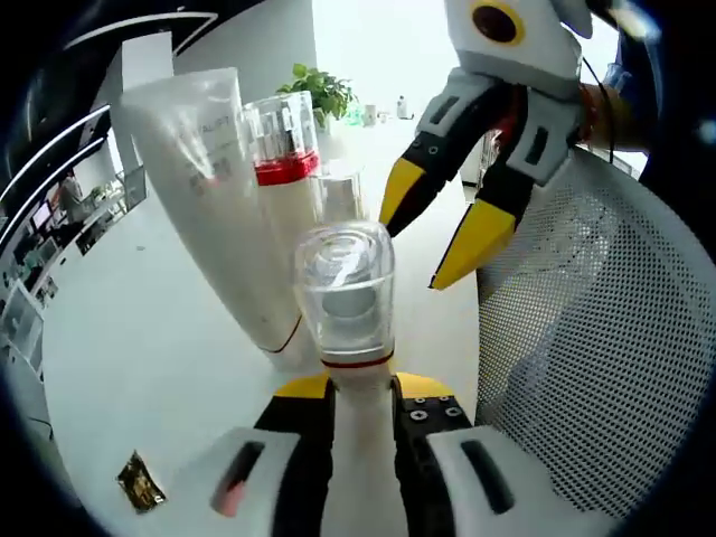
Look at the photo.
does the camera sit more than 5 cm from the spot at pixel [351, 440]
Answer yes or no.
yes
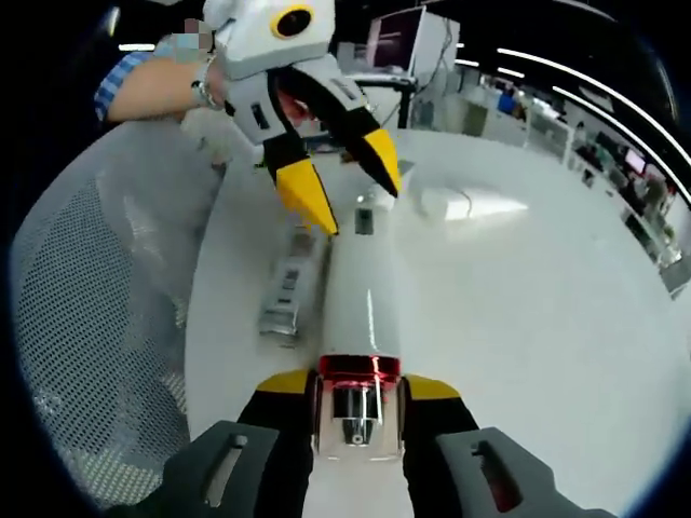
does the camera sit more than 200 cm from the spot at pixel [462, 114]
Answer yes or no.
yes
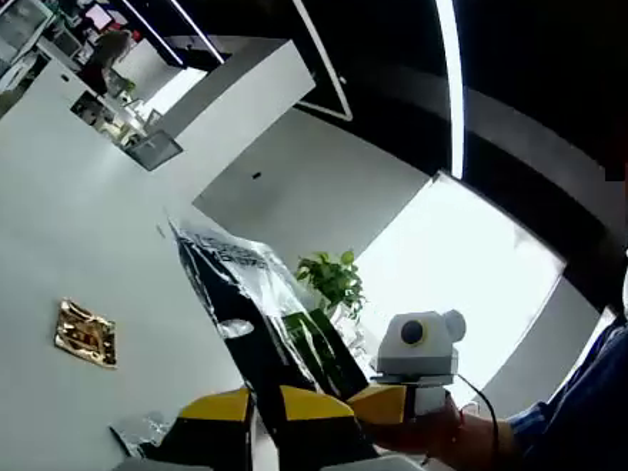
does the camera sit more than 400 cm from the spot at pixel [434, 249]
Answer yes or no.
no
